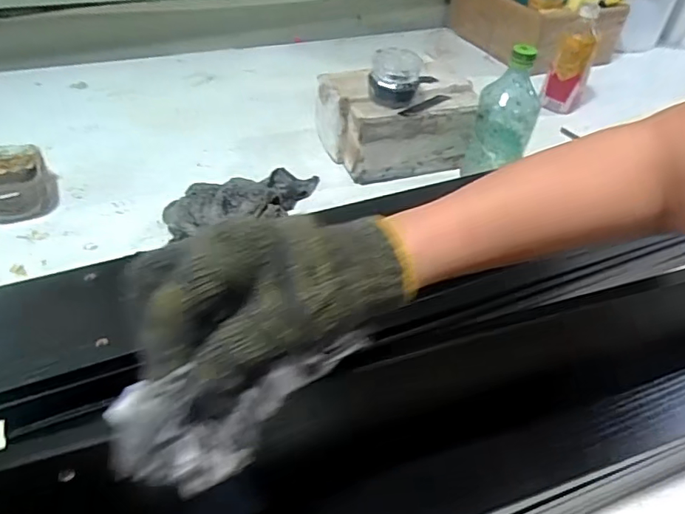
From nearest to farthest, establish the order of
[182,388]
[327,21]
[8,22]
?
1. [182,388]
2. [8,22]
3. [327,21]

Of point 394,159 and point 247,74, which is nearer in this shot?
point 394,159

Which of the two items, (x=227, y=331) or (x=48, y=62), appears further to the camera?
(x=48, y=62)

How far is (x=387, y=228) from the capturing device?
0.925 ft

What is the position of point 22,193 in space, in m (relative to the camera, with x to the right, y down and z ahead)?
(-0.375, -0.075, 0.632)

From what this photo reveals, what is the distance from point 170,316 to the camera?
0.231 meters

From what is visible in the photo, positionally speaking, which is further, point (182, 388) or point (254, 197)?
point (254, 197)

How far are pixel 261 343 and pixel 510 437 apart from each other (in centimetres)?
21.9

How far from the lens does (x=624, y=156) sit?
0.305 m

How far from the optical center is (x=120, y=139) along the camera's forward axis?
0.809m

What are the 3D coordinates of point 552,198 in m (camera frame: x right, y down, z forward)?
(0.122, -0.034, 0.305)

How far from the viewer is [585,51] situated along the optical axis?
89.2 cm

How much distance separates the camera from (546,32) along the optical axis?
41.72 inches

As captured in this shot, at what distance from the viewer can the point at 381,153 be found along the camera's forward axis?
0.740 meters

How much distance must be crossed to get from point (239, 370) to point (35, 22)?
1.000 meters

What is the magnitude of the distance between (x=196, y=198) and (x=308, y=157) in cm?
23.3

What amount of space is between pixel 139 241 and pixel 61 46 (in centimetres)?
62.3

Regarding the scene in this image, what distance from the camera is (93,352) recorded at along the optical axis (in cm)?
36.1

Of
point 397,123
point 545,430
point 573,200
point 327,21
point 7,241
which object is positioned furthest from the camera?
point 327,21

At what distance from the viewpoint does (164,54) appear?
1.127 m

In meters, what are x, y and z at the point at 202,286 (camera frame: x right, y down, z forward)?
(-0.061, 0.013, 0.234)

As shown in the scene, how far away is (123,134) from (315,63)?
18.73 inches

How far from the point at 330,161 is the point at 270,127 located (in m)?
0.139
